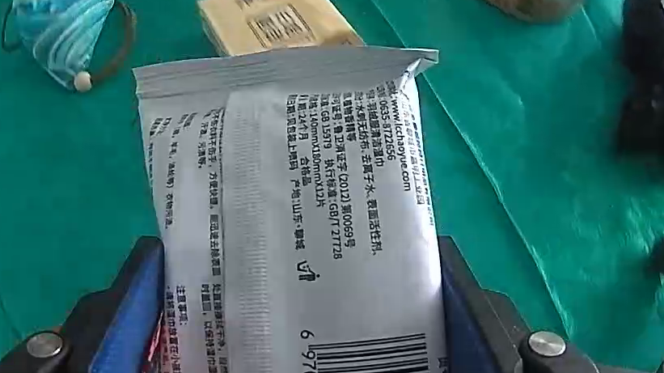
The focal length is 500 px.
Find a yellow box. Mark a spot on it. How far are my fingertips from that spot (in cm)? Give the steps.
Where the fingertips would meet: pixel (292, 248), depth ≈ 13.1 cm
Yellow box: pixel (278, 16), depth ≈ 22.3 cm
Ahead = object depth − fingertip depth = 22.3 − 13.1 = 9.2 cm
Right of the fingertips ≈ -0.6 cm
Down from the fingertips ≈ -8.1 cm
Distance = √(ahead² + right² + down²) = √(9.2² + (-0.6)² + (-8.1)²) = 12.3 cm
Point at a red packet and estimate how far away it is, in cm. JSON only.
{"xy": [146, 352], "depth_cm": 8.7}
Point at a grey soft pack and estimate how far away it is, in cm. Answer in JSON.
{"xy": [286, 210], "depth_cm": 11.2}
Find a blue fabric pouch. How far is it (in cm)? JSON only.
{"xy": [68, 36], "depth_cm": 22.1}
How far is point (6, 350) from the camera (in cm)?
16.4
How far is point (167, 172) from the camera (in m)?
0.123
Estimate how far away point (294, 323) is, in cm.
10.0
